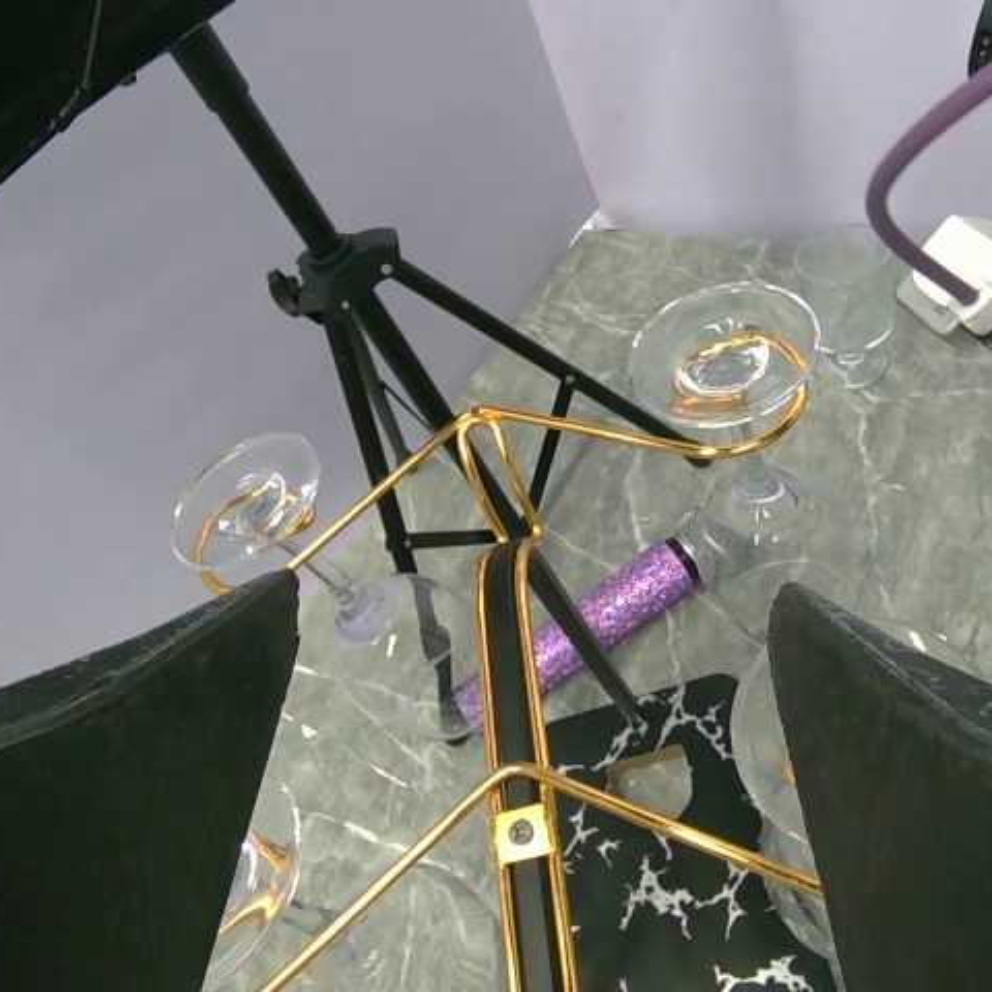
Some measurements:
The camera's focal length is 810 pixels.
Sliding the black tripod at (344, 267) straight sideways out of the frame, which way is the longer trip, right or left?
Right
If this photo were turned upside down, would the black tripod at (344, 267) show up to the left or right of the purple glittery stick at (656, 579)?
Right
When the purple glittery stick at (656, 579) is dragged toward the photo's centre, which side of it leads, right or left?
Left
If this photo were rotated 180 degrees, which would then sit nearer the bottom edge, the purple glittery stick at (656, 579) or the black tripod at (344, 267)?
The black tripod
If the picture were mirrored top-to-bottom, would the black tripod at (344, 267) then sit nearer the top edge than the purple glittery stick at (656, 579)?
No
